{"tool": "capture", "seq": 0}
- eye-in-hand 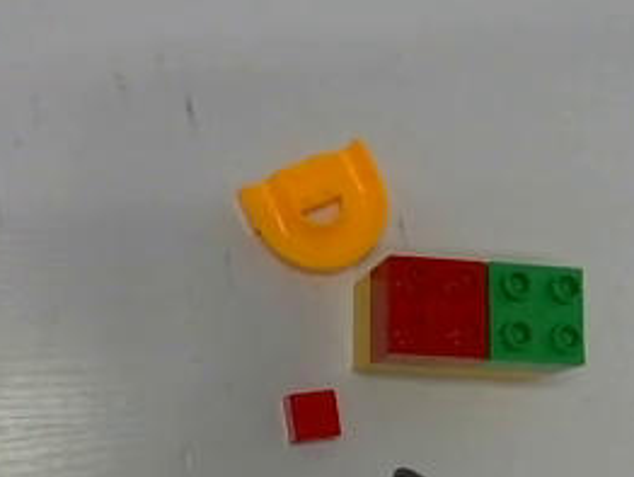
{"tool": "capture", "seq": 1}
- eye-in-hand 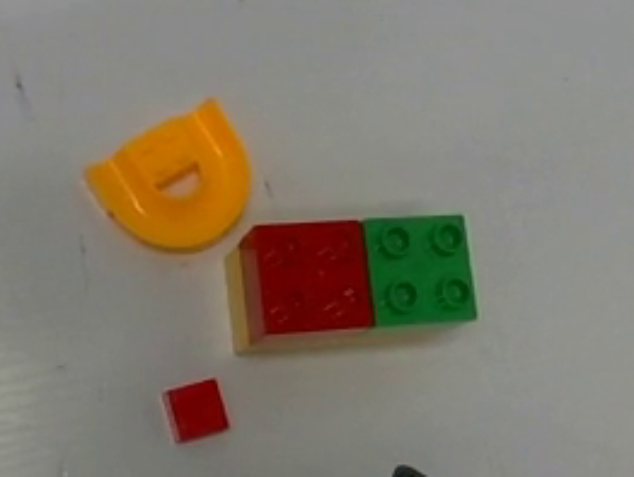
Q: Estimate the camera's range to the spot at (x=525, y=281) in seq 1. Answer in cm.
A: 33.7
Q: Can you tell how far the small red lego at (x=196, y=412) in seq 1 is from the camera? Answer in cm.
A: 28.4
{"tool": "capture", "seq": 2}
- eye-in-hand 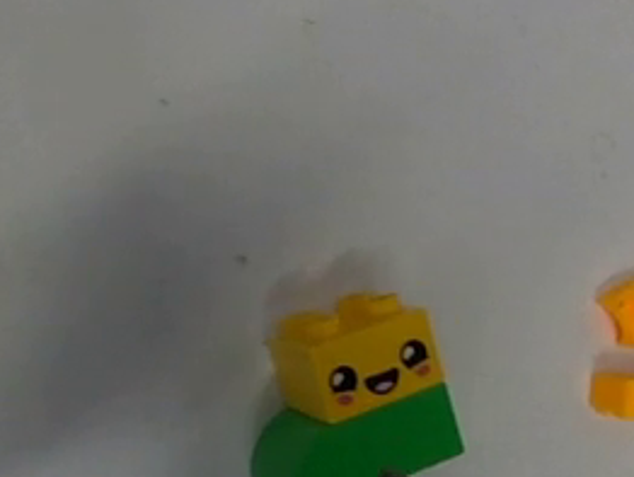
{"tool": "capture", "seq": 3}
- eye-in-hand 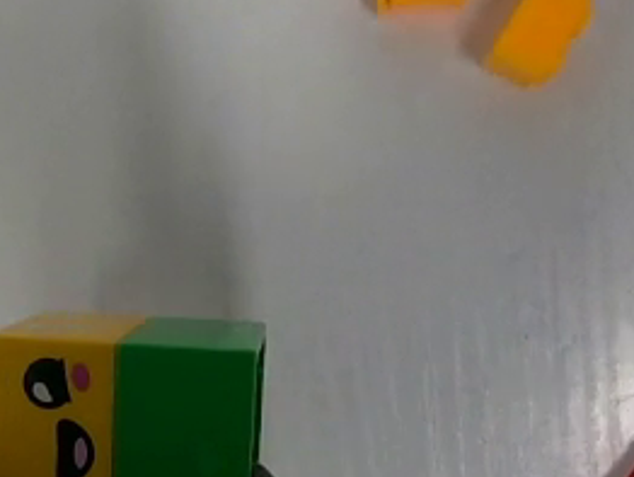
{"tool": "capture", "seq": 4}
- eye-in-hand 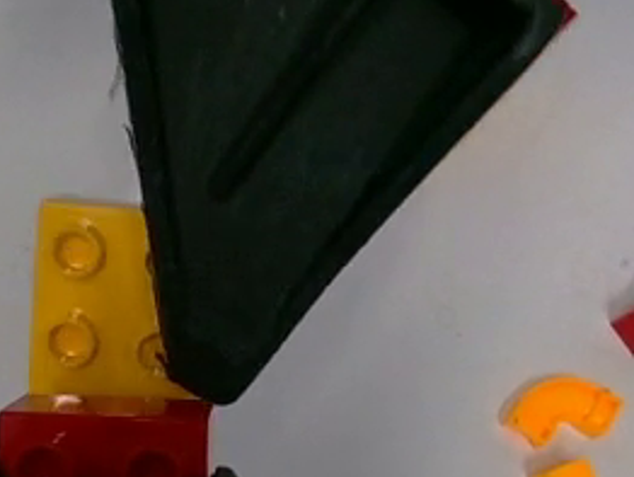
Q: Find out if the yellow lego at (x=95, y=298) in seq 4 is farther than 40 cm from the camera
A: no
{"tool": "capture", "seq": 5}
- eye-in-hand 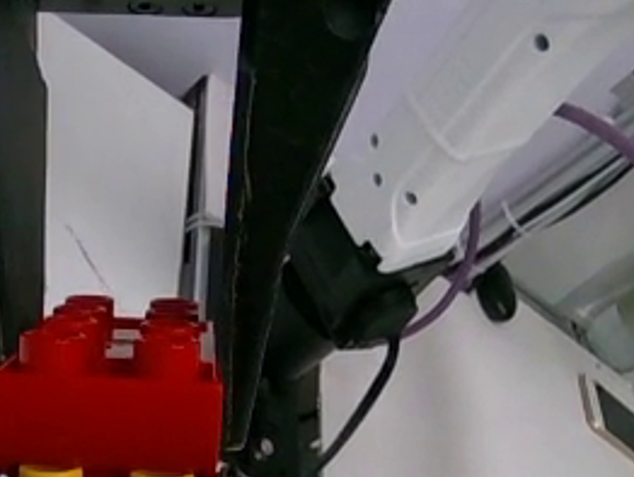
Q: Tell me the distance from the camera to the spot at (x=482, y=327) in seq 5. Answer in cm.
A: 93.5
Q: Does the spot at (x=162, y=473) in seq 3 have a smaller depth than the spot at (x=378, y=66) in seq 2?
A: yes
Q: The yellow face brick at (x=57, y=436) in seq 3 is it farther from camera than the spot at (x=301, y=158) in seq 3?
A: no
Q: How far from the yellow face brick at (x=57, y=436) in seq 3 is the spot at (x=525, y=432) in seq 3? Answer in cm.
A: 10.0
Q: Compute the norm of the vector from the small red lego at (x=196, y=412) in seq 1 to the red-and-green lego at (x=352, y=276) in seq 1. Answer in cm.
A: 6.2
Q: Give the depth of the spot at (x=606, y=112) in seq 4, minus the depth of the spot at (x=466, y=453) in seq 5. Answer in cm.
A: -35.0
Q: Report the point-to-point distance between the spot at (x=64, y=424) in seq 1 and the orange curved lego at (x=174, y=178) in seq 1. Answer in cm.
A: 8.6
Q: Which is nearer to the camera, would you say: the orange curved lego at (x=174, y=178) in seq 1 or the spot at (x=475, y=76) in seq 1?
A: orange curved lego at (x=174, y=178) in seq 1
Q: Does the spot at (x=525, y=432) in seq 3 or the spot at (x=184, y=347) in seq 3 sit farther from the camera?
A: spot at (x=525, y=432) in seq 3
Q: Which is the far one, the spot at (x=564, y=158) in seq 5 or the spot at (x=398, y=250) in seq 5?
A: spot at (x=564, y=158) in seq 5
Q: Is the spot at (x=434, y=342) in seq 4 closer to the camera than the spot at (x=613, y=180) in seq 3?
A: no
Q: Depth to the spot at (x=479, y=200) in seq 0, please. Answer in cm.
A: 36.5
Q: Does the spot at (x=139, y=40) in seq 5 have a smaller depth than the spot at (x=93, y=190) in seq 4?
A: no
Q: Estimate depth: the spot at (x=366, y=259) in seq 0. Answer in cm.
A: 34.7
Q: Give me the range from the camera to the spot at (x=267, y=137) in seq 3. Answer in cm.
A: 19.3
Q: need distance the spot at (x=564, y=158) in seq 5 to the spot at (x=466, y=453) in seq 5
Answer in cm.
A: 27.6
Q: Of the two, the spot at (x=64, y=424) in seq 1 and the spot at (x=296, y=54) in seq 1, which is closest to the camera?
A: spot at (x=64, y=424) in seq 1
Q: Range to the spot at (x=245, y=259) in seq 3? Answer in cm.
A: 19.3
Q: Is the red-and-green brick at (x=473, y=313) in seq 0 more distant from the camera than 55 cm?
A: no
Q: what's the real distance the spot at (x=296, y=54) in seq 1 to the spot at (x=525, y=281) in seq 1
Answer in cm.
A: 10.9
